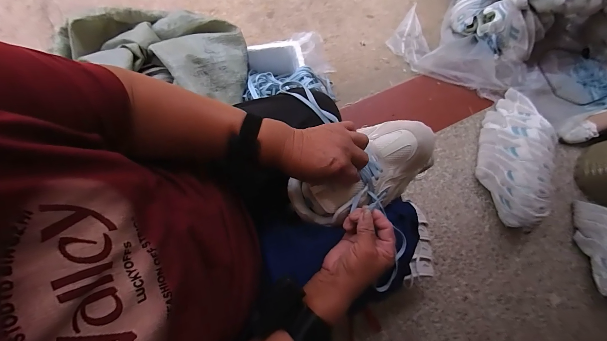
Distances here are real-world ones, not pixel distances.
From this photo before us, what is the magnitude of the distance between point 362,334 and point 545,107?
100.4 cm

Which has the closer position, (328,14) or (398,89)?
(398,89)

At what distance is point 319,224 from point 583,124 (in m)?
1.097

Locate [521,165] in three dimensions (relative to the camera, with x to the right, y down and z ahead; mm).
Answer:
(623, -14, 768)

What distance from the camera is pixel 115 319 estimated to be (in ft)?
0.602

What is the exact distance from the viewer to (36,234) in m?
0.160

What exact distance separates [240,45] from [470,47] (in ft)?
2.822

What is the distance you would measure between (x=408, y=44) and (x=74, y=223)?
1.125 meters

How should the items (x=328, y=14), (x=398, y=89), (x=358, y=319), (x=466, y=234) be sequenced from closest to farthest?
1. (x=358, y=319)
2. (x=466, y=234)
3. (x=398, y=89)
4. (x=328, y=14)

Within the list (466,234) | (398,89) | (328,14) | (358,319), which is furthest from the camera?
(328,14)

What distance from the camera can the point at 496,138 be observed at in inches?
33.73

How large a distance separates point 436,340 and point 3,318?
93.5cm

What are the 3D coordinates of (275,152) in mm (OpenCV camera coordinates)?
(-35, -22, 330)

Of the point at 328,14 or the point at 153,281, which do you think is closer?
the point at 153,281

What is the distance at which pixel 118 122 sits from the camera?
0.946 feet

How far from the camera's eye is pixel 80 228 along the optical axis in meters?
0.184

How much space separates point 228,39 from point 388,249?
2.436ft

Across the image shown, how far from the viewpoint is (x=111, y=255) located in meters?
0.193

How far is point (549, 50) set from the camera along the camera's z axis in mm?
1008

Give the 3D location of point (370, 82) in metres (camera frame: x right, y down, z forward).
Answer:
(0.248, -0.324, 0.985)

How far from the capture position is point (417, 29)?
40.02 inches

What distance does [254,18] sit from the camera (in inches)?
43.10
